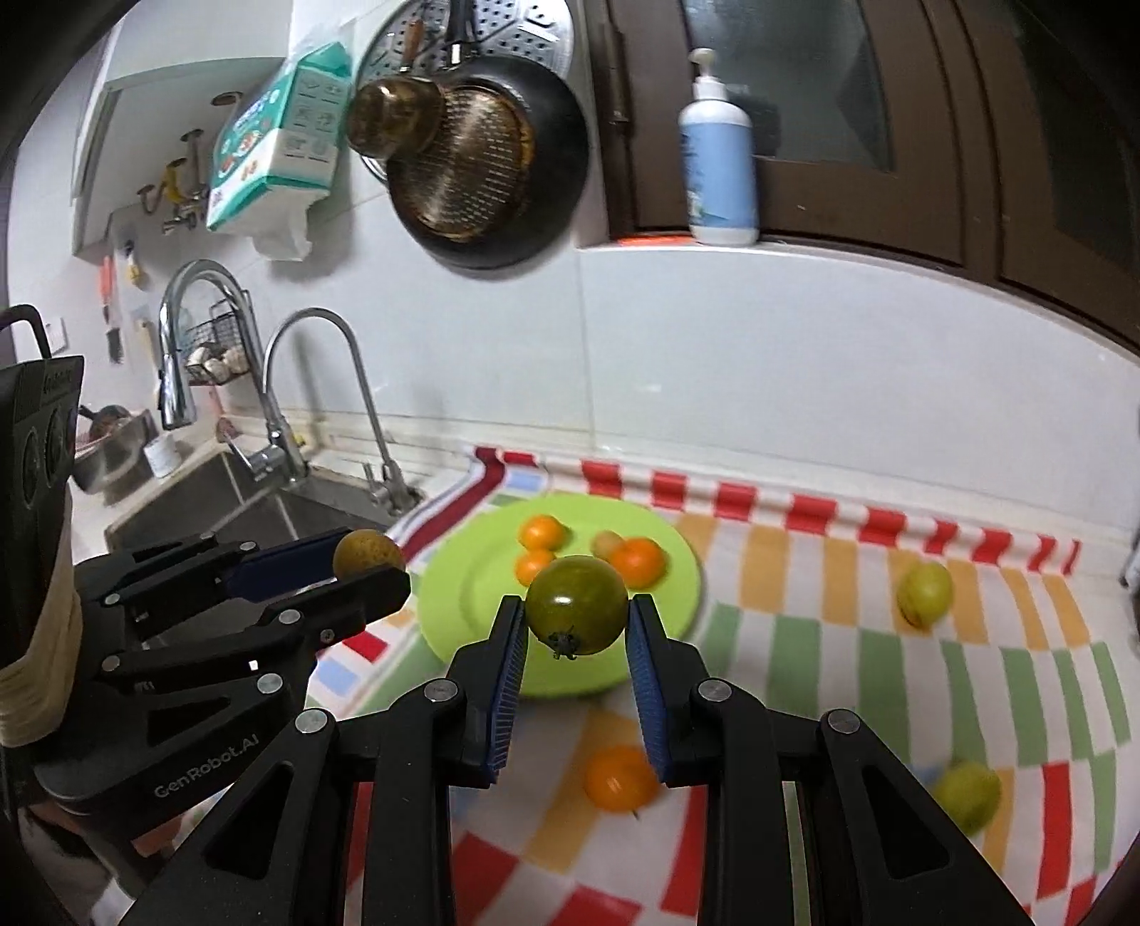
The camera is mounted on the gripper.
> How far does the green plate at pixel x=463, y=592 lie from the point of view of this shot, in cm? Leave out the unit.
34.4
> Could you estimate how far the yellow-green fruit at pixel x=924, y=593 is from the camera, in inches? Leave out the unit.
9.8
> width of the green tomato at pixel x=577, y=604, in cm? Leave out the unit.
2.8
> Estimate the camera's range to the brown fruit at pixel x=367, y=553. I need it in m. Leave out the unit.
0.146
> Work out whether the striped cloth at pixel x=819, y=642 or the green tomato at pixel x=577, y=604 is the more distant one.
striped cloth
